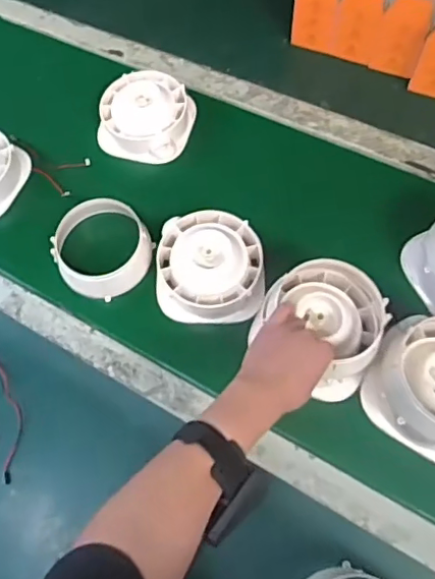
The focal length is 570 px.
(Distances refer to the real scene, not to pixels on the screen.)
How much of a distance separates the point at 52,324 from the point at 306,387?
33.4 centimetres

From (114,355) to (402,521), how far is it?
349 mm

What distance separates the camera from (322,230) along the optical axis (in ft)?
2.55

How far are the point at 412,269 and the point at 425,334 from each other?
0.10 meters

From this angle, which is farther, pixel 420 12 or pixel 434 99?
pixel 434 99

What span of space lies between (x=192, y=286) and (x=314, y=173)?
0.24 meters

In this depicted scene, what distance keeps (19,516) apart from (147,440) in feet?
0.51

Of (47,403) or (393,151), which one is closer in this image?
(47,403)

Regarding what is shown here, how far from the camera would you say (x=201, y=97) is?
84.6 cm

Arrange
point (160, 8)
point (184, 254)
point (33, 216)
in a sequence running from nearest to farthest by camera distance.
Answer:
point (184, 254) < point (33, 216) < point (160, 8)

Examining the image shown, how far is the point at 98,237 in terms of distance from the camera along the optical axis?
77.9 centimetres

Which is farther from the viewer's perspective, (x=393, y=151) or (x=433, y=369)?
(x=393, y=151)

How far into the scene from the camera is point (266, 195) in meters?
0.79

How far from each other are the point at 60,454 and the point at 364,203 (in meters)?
0.48

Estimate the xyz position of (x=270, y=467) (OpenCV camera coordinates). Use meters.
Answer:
(0.053, 0.183, 0.666)

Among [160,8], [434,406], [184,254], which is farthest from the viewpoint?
[160,8]

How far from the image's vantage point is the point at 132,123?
31.04 inches

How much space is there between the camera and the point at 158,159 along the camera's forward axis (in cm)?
81.1

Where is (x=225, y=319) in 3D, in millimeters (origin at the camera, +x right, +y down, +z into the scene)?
(8, 31, 719)

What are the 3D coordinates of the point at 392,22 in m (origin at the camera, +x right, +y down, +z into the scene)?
(0.242, -0.369, 0.760)

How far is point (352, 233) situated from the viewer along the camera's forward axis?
2.524ft

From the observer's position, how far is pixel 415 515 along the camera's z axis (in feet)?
2.14

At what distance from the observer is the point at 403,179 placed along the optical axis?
747 millimetres
